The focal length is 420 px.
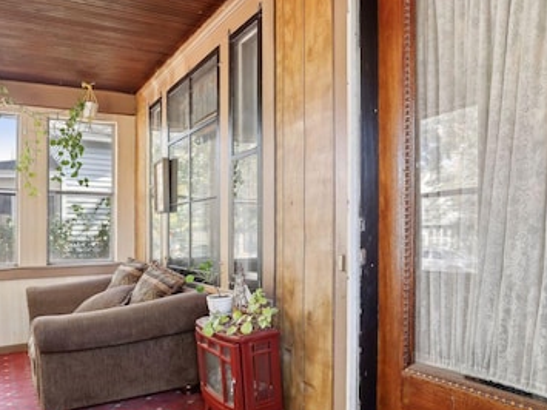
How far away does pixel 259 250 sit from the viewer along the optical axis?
262cm

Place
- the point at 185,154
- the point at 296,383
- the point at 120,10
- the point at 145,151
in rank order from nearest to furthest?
the point at 296,383 → the point at 120,10 → the point at 185,154 → the point at 145,151

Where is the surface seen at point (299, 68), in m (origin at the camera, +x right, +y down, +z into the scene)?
(0.12, -0.72, 2.35)

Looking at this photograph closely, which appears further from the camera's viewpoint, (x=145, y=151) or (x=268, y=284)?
(x=145, y=151)

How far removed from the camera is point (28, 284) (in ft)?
13.4

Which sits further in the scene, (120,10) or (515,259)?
(120,10)

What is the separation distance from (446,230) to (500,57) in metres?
0.64

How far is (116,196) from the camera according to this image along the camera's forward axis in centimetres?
474

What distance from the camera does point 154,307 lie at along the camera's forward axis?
2704mm

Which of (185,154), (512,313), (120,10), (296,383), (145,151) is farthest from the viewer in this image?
(145,151)

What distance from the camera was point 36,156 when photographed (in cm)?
420

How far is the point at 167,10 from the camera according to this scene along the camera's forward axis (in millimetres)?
3158

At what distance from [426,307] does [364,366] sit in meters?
0.40

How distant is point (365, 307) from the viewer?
1949mm

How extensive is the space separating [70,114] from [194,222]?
1979 millimetres

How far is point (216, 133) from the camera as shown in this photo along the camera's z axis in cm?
317

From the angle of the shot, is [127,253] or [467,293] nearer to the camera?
[467,293]

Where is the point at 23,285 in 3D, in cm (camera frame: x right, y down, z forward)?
(-265, 85, 407)

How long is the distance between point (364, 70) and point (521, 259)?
1.03m

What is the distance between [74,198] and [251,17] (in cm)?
293

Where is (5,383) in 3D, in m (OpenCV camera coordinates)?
(-2.19, 1.45, 3.05)

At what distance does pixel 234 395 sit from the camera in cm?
210

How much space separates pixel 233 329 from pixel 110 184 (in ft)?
10.6
